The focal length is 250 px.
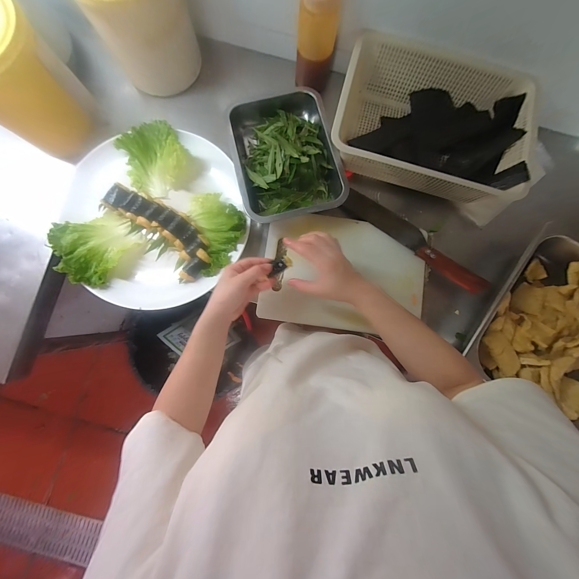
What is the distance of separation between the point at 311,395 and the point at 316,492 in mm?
84

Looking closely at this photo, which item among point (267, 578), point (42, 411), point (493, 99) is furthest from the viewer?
point (42, 411)

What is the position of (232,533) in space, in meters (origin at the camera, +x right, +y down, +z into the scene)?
(-0.036, 0.157, 0.161)

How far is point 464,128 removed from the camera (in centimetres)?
51.1

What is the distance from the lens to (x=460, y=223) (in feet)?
1.69

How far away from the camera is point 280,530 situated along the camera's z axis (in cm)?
15.8

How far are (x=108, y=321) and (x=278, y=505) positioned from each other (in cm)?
83.5

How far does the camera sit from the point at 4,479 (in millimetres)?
1173

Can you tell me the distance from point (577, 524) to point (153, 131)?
691 mm

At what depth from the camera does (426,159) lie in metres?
0.50

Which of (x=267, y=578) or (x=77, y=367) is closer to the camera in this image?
(x=267, y=578)

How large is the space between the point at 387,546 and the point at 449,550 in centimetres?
3.4

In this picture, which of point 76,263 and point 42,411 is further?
point 42,411

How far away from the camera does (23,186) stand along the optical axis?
57.9 centimetres

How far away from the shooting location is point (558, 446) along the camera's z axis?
0.22 m

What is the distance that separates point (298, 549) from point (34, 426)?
1.75 meters

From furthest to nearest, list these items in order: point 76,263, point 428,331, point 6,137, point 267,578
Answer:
1. point 6,137
2. point 76,263
3. point 428,331
4. point 267,578

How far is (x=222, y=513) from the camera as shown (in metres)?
0.17

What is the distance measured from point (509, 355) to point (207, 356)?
515mm

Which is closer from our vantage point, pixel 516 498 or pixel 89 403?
pixel 516 498

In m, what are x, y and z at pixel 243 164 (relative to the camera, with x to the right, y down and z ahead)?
(-0.086, -0.232, 0.469)

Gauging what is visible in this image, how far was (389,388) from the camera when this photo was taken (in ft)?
0.82

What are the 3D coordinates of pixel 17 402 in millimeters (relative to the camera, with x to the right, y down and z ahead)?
(-1321, 549, 1223)
